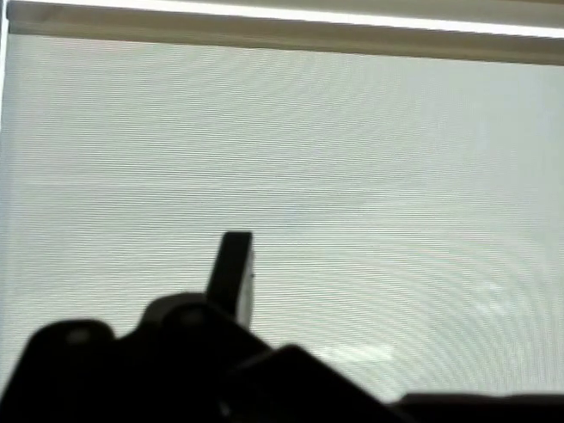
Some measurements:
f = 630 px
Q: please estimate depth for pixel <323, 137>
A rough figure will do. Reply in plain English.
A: From the look of it, pixel <323, 137> is 764 mm from the camera.
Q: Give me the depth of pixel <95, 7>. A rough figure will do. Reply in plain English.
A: Pixel <95, 7> appears at a camera distance of 748 mm.
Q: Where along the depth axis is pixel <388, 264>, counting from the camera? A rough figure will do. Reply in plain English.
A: Seen from the camera, pixel <388, 264> lies at a depth of 758 mm.
